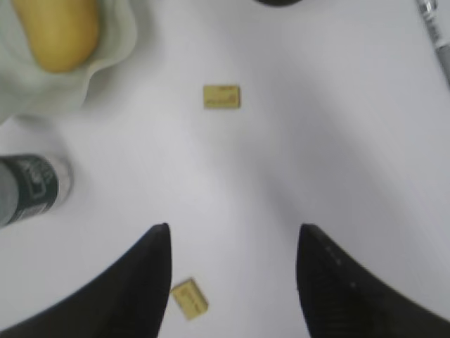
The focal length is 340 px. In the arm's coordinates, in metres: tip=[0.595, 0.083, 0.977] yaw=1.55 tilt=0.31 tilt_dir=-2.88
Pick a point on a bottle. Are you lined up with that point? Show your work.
Bottle: pixel (36, 182)
Going straight down, the gripper lands at: (247, 176)
Gap right in the picture ≈ -0.166 m
Gap up in the picture ≈ -0.002 m
Picture right, in the arm's axes = (cos(yaw), sin(yaw)) = (cos(1.55), sin(1.55)) = (0.021, 1.000)
Picture up, in the arm's axes = (-sin(yaw), cos(yaw)) = (-1.000, 0.021)
Move = gap right × picture right + gap up × picture up = -0.166 × (0.021, 1.000) + (-0.002) × (-1.000, 0.021) = (-0.001, -0.166) m
New position = tip + move = (0.595, 0.083) + (-0.001, -0.166) = (0.594, -0.083) m
Distance to move = √((-0.001)² + (-0.166)²) = 0.166 m
Lined up (within 0.02 m)? 0.166 ≥ 0.02, so no
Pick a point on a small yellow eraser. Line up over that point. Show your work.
Small yellow eraser: pixel (193, 303)
Going straight down, the gripper lands at: (247, 176)
Gap right in the picture ≈ -0.049 m
Gap up in the picture ≈ -0.118 m
Picture right, in the arm's axes = (cos(yaw), sin(yaw)) = (cos(1.55), sin(1.55)) = (0.021, 1.000)
Picture up, in the arm's axes = (-sin(yaw), cos(yaw)) = (-1.000, 0.021)
Move = gap right × picture right + gap up × picture up = -0.049 × (0.021, 1.000) + (-0.118) × (-1.000, 0.021) = (0.117, -0.051) m
New position = tip + move = (0.595, 0.083) + (0.117, -0.051) = (0.712, 0.032) m
Distance to move = √(0.117² + (-0.051)²) = 0.128 m
Lined up before the move (within 0.02 m)? 0.128 ≥ 0.02, so no
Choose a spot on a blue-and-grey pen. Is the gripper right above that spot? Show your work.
Blue-and-grey pen: pixel (444, 53)
Going straight down, the gripper lands at: (247, 176)
Gap right in the picture ≈ 0.169 m
Gap up in the picture ≈ 0.112 m
Picture right, in the arm's axes = (cos(yaw), sin(yaw)) = (cos(1.55), sin(1.55)) = (0.021, 1.000)
Picture up, in the arm's axes = (-sin(yaw), cos(yaw)) = (-1.000, 0.021)
Move = gap right × picture right + gap up × picture up = 0.169 × (0.021, 1.000) + 0.112 × (-1.000, 0.021) = (-0.108, 0.171) m
New position = tip + move = (0.595, 0.083) + (-0.108, 0.171) = (0.487, 0.254) m
Distance to move = √((-0.108)² + 0.171²) = 0.202 m
Lined up (within 0.02 m)? 0.202 ≥ 0.02, so no
